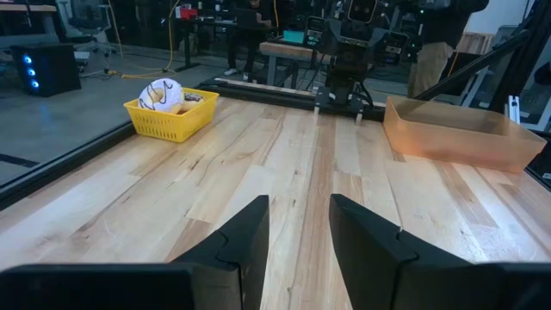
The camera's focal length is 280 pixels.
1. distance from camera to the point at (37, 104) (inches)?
Roughly 104.1 in
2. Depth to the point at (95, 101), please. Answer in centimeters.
Roughly 290.8 cm
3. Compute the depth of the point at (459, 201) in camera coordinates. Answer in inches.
Roughly 16.4 in
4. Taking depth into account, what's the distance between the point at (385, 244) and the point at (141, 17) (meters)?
Roughly 5.634 m
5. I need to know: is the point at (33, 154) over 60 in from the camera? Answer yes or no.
Yes
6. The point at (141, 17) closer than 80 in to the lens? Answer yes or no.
No
